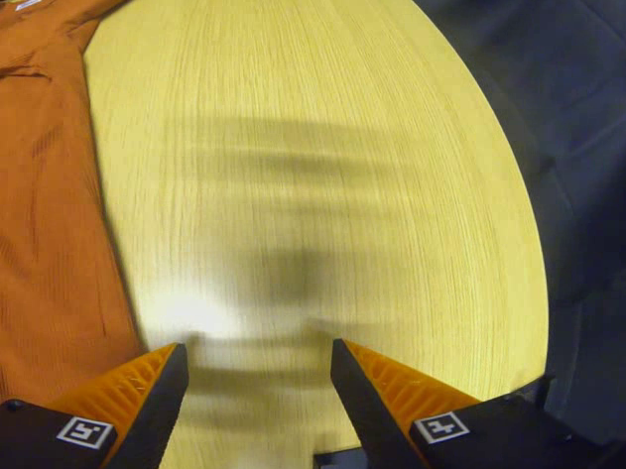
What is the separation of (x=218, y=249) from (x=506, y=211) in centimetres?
24.1

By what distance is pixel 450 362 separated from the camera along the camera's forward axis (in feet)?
0.657

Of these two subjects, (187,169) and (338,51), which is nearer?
(187,169)

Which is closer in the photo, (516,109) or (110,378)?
(110,378)

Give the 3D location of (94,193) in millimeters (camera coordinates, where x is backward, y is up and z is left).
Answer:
(-167, 29, 139)

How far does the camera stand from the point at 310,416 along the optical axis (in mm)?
172

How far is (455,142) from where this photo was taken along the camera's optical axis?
0.830ft

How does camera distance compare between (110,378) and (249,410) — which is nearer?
(110,378)

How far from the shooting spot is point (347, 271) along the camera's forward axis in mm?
201

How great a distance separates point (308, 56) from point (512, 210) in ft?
0.798

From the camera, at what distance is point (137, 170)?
0.188 metres

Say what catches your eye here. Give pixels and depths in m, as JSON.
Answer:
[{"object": "pale wooden table", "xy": [313, 182], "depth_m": 0.212}]

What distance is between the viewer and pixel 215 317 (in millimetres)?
176

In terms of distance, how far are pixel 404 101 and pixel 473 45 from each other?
0.563m

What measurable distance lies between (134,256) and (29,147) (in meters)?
0.132

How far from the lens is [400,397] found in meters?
0.098

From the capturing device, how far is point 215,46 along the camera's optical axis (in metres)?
0.233

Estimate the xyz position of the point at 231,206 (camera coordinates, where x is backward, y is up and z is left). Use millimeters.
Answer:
(-196, 20, 52)
